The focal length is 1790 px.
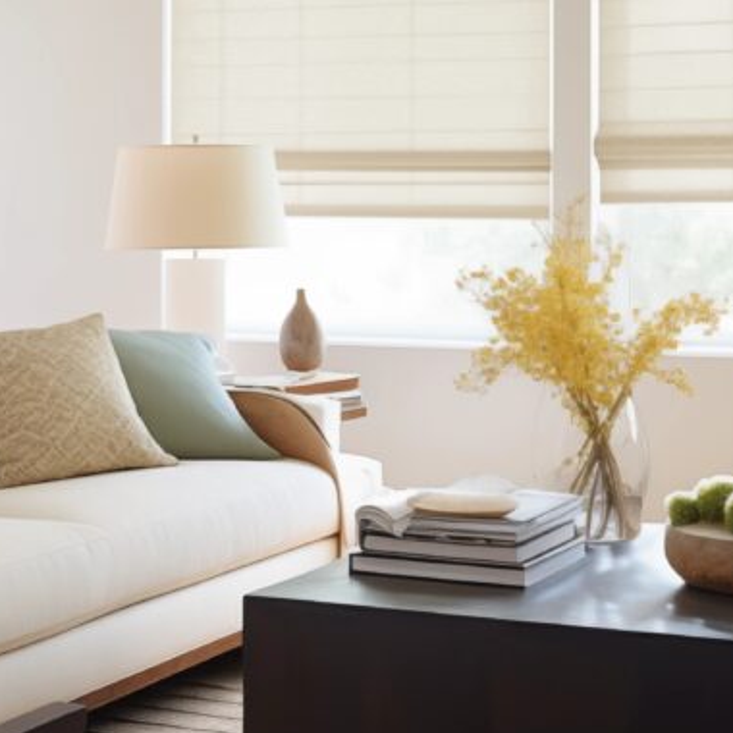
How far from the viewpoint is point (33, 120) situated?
683 centimetres

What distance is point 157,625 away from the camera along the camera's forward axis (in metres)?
3.98

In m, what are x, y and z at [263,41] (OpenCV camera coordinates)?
(-0.38, -1.19, 6.51)

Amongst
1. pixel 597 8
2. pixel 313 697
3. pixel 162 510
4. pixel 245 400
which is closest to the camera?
pixel 313 697

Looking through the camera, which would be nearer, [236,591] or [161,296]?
[236,591]

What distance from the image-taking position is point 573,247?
4.06m

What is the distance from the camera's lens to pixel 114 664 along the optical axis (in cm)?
382

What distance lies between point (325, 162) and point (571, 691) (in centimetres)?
356

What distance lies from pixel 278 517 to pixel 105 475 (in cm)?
45

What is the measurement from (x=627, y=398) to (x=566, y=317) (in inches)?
10.6

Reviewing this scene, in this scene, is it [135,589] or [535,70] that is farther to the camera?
[535,70]

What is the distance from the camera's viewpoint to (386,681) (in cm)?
329

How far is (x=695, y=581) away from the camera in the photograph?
348 centimetres

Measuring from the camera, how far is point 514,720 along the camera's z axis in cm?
320

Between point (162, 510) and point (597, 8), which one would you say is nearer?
point (162, 510)

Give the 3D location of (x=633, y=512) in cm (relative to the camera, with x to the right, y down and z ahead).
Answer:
(60, 33, 406)

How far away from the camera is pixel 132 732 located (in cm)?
398

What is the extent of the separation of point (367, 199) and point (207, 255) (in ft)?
2.44

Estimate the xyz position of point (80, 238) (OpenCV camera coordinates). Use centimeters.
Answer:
(-109, -49, 677)

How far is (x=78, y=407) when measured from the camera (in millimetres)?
4462

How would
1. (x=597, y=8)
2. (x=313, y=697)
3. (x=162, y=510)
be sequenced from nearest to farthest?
(x=313, y=697), (x=162, y=510), (x=597, y=8)

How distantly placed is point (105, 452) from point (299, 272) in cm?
231

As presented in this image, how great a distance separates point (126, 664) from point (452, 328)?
9.39 feet
